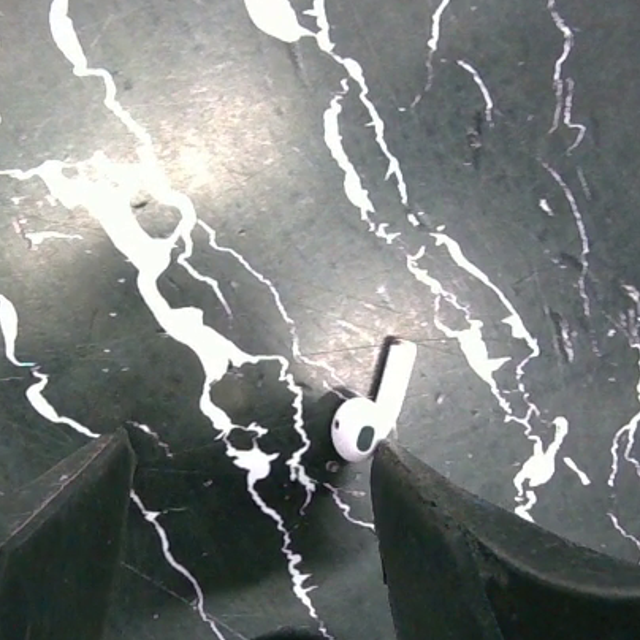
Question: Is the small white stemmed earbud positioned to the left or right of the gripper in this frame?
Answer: For the small white stemmed earbud, it's right.

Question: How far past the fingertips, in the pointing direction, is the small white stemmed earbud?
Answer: Around 0.4 inches to go.

